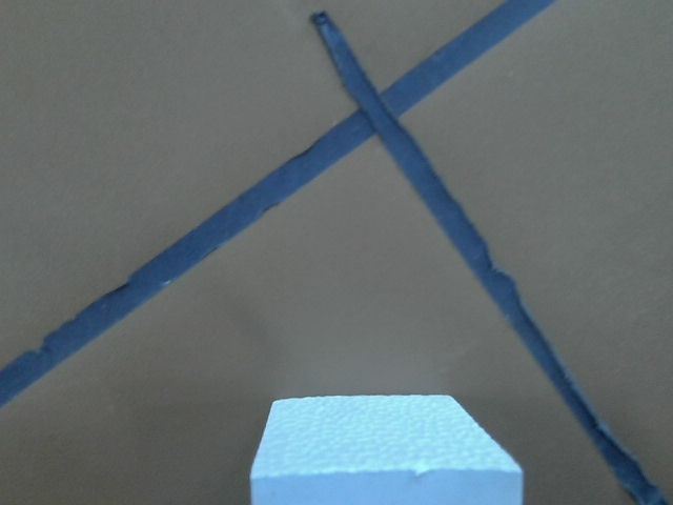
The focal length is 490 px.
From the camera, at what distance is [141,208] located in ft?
0.51

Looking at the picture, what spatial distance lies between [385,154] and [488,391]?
0.287ft

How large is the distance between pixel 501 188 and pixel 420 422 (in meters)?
0.08

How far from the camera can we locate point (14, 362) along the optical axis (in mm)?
157

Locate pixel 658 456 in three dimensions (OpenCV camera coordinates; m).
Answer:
(0.112, 0.070, 0.170)

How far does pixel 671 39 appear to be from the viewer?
16.7cm

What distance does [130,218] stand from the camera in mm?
157

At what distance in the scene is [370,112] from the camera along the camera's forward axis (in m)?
0.16

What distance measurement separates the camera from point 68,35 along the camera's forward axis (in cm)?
15.5

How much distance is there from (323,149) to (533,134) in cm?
7.1

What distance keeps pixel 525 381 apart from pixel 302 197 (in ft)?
0.32

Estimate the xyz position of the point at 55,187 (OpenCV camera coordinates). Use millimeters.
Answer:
(-90, -21, 155)

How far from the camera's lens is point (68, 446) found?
16.0 centimetres

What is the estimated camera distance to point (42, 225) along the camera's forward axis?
15.5 centimetres

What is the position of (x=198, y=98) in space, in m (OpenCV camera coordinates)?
(-0.045, -0.051, 0.157)

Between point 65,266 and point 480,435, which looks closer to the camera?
point 480,435

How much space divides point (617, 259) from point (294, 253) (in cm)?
11.0

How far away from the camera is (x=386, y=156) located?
0.16 metres

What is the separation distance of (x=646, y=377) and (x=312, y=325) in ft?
0.38

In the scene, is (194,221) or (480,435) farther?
(194,221)

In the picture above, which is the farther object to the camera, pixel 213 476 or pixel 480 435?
pixel 213 476
